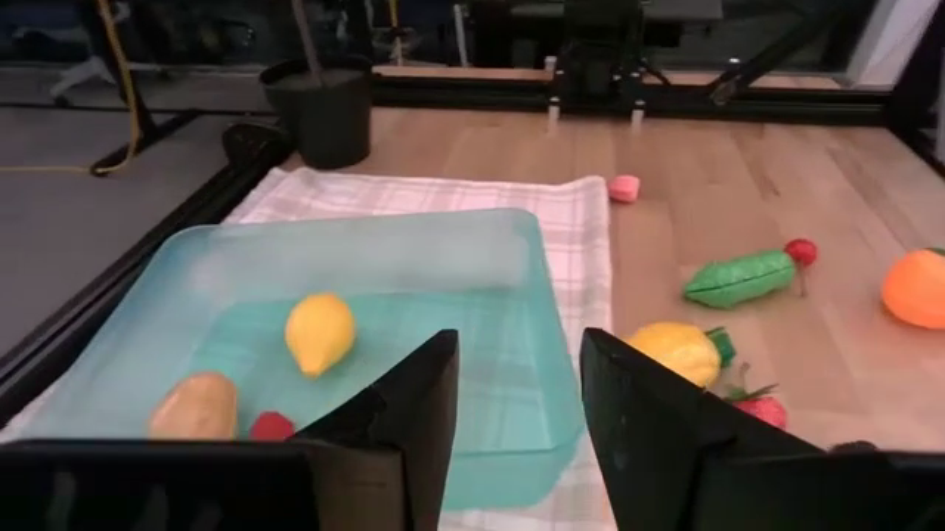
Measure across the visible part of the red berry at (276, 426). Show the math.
True size ≈ 2.1 cm
Endpoints: (253, 426), (293, 426)
Size in pixels = 293 - 253 = 40 px
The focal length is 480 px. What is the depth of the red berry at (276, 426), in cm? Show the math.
Distance = focal length × true size / size in pixels = 480 × 2.1 / 40 = 25.2 cm
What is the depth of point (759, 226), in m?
0.427
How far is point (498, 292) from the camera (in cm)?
36.8
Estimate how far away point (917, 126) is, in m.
0.550
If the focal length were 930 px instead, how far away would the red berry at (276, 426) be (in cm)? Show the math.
Distance = focal length × true size / size in pixels = 930 × 2.1 / 40 = 48.8 cm
